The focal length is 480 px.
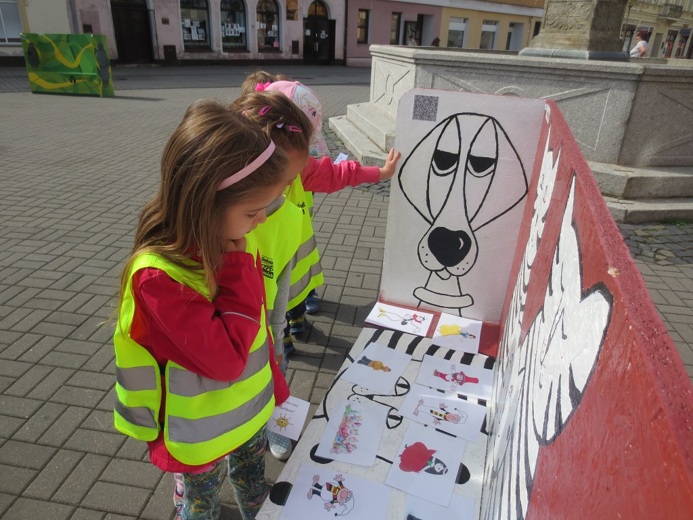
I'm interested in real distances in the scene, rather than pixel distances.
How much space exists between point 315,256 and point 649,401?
2216 millimetres

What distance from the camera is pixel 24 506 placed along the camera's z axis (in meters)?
1.92

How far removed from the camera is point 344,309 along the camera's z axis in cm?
336

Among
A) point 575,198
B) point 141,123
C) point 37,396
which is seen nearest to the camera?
point 575,198

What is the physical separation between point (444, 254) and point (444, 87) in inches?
147

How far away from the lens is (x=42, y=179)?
5.93 metres

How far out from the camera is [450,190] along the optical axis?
103 inches

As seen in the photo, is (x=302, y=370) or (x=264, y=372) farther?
(x=302, y=370)

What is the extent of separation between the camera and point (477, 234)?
266cm

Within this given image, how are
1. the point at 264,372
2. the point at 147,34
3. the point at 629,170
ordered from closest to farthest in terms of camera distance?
the point at 264,372 → the point at 629,170 → the point at 147,34

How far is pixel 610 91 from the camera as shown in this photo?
482 cm

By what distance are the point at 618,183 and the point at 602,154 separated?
403mm

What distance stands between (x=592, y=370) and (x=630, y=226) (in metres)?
4.80

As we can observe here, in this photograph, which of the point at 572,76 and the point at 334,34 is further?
the point at 334,34

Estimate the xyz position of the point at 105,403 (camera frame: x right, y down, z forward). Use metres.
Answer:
(-1.23, 0.73, 2.46)

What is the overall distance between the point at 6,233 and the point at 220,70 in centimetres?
1665

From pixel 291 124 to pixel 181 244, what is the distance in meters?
0.75

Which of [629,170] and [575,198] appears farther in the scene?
[629,170]

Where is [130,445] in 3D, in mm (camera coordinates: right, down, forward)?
(-993, 852, 2232)

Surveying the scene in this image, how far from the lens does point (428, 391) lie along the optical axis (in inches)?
92.4

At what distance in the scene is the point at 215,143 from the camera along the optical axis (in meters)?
1.19

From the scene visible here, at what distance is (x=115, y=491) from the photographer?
200 centimetres

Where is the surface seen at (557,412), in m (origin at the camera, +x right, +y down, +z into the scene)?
(0.38, 0.28, 0.88)
